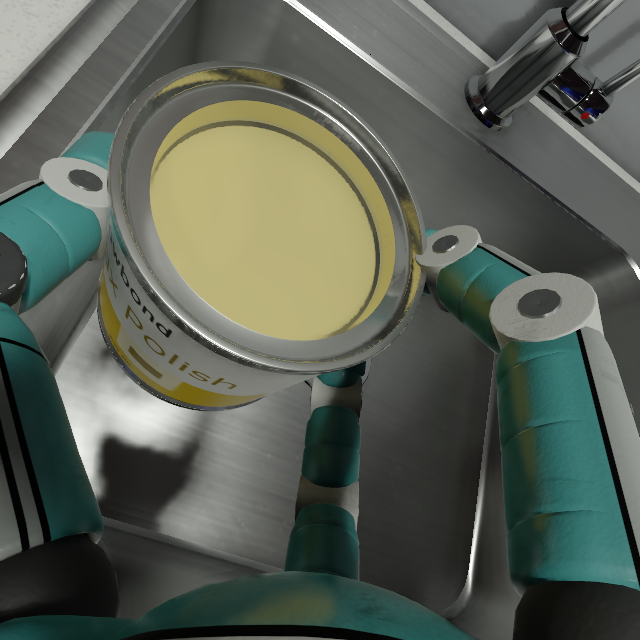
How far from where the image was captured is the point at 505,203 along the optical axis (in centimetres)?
40.6

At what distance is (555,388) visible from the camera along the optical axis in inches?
2.50

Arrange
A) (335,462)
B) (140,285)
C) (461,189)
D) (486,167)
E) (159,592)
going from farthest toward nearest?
(461,189)
(486,167)
(159,592)
(335,462)
(140,285)

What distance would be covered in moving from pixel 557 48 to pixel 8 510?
0.398 m

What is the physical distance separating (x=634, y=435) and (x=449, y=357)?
1.532 ft

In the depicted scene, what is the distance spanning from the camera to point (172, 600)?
0.111ft

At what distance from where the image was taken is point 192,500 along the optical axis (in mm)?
343

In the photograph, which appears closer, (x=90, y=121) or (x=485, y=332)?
(x=485, y=332)

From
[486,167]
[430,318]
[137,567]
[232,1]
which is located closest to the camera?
[137,567]

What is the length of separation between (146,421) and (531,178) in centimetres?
38.7

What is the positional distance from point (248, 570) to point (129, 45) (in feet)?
1.198

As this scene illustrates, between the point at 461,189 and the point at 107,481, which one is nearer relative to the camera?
the point at 107,481

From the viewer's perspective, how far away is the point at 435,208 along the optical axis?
1.419 ft

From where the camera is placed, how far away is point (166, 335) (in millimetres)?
87

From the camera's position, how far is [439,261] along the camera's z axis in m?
0.103

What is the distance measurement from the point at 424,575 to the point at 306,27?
19.09 inches

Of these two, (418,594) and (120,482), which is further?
(418,594)

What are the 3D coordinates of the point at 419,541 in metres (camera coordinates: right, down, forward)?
(0.098, 0.217, 0.423)

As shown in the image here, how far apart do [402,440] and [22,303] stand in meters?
0.417

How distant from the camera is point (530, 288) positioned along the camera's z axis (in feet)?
0.266

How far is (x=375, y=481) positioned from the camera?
0.420 m

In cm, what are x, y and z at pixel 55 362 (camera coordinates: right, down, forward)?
(-20.0, 3.2, 32.5)

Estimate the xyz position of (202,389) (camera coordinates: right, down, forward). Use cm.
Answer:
(-3.0, 1.8, 11.2)
